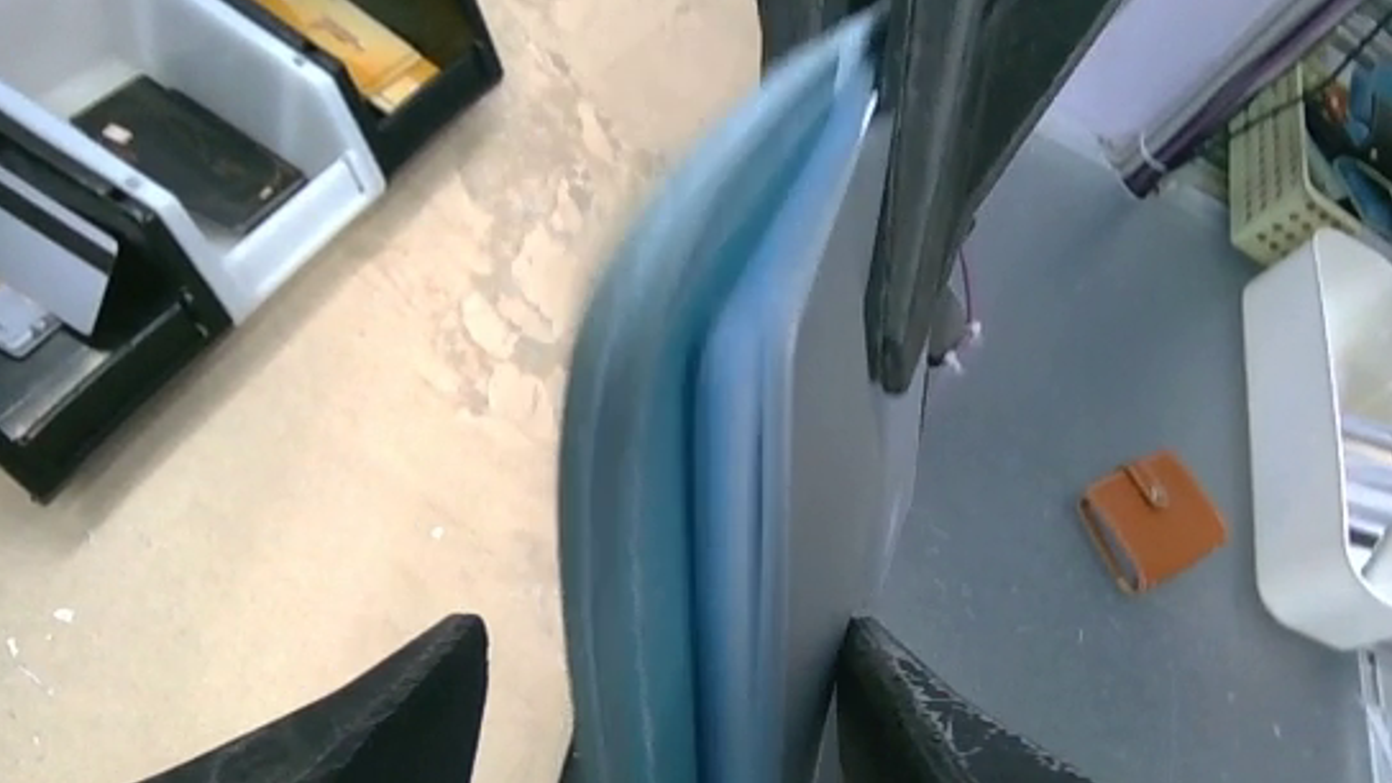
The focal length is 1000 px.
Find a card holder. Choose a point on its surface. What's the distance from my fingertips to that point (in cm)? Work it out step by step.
Where the fingertips would meet: at (664, 642), depth ≈ 14.8 cm
Card holder: at (1152, 518), depth ≈ 67.6 cm
Ahead = object depth - fingertip depth = 67.6 - 14.8 = 52.8 cm
Right of the fingertips ≈ 30.4 cm
Down from the fingertips ≈ 0.5 cm
Total distance = sqrt(ahead^2 + right^2 + down^2) = sqrt(52.8^2 + 30.4^2 + 0.5^2) = 60.9 cm
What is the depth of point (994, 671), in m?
0.60
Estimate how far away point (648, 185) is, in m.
0.66
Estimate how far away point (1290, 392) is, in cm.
75.8
